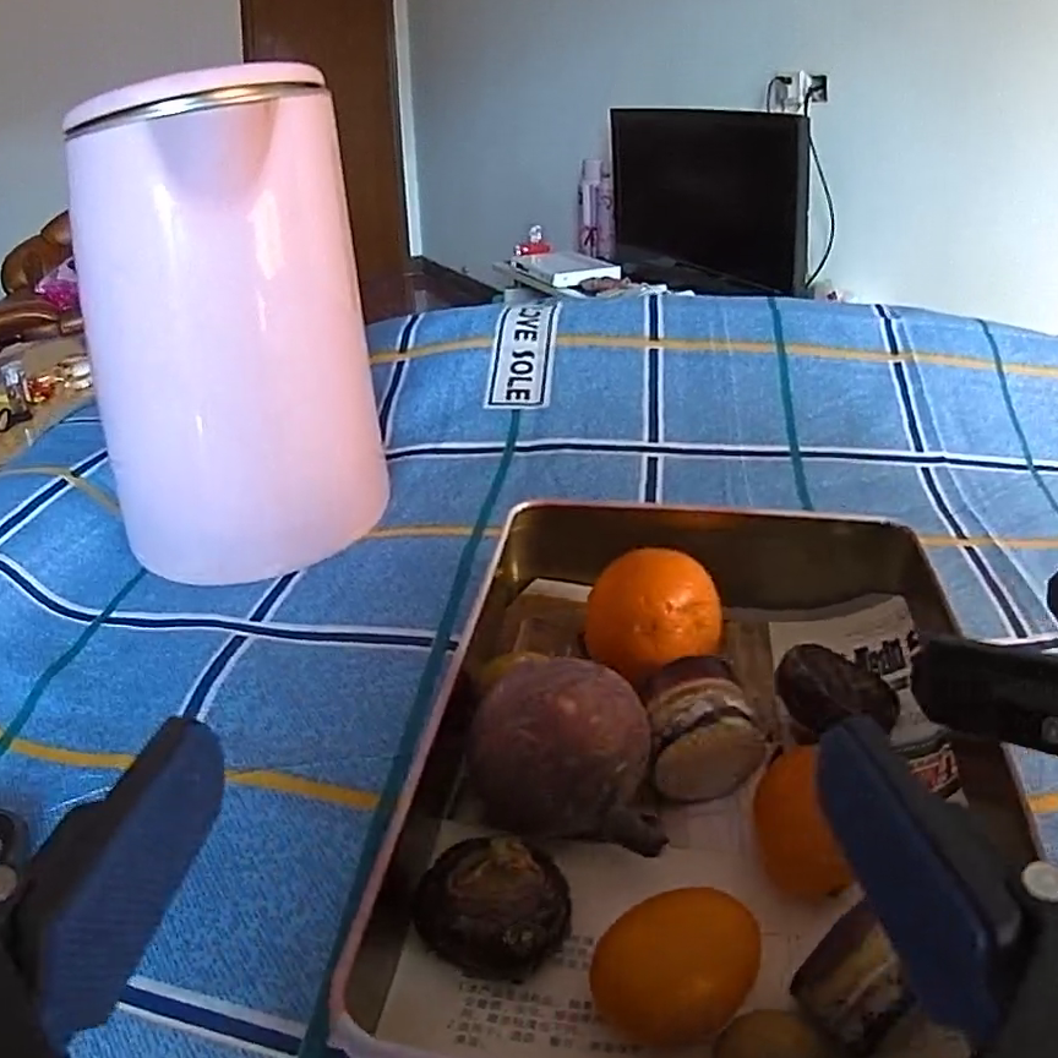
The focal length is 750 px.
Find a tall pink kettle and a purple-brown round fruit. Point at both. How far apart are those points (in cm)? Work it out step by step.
Tall pink kettle: pixel (227, 327), depth ≈ 27.0 cm
Purple-brown round fruit: pixel (560, 750), depth ≈ 17.6 cm
Offset in the image plane ≈ 17.9 cm
Depth offset = 27.0 − 17.6 = 9.4 cm
Straight-line distance = √(offset in the image plane² + depth offset²) = √(17.9² + 9.4²) = 20.2 cm
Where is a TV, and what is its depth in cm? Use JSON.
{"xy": [710, 198], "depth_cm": 171.5}
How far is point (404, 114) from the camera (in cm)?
391.0
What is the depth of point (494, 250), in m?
3.410
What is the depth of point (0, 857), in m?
0.168
